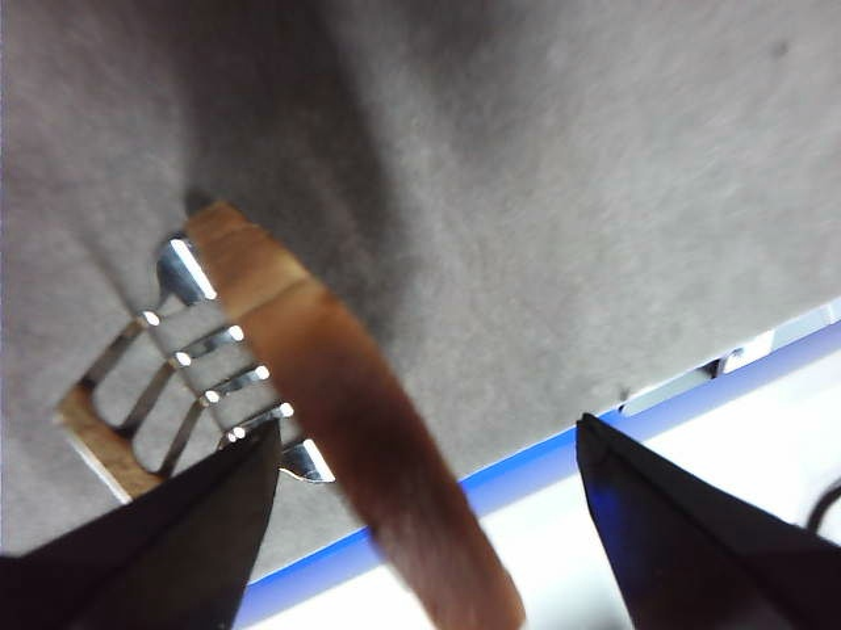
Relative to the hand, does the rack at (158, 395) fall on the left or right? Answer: left
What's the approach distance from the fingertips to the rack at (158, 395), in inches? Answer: 3.3 in
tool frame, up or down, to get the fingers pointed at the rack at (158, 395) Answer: down
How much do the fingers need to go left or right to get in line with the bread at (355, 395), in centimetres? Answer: left by 1.3 cm
